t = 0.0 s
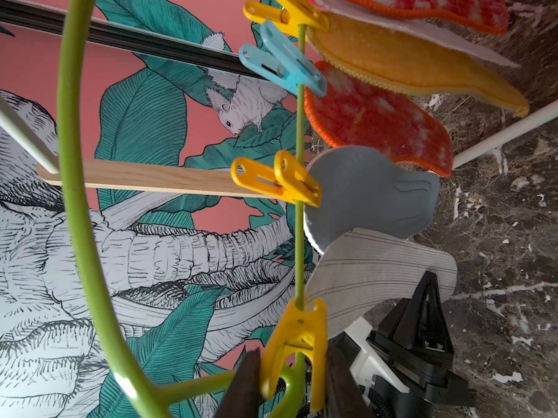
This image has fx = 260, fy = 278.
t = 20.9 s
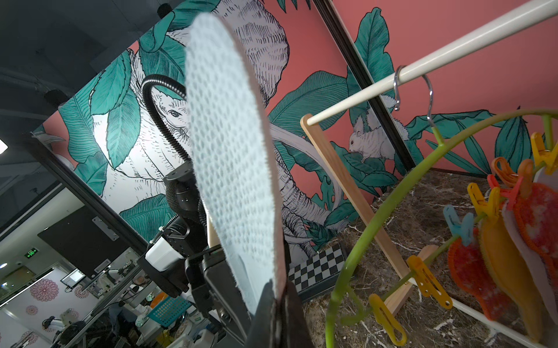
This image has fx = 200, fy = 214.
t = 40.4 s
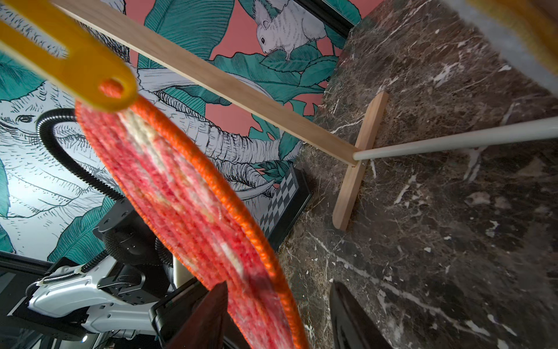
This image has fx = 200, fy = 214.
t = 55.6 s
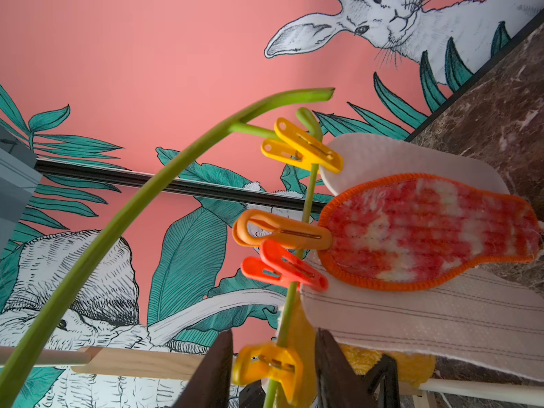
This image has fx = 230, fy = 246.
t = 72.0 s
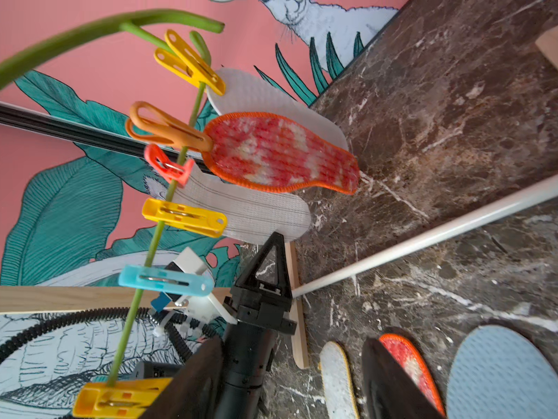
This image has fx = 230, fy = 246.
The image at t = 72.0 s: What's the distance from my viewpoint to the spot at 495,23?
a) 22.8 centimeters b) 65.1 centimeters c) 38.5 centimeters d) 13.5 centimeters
a
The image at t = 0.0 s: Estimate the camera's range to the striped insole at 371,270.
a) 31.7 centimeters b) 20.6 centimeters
b
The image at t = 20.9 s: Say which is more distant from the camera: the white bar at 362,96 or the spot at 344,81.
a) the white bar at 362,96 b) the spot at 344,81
b
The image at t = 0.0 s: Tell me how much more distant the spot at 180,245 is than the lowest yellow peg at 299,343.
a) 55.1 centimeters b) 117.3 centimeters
a
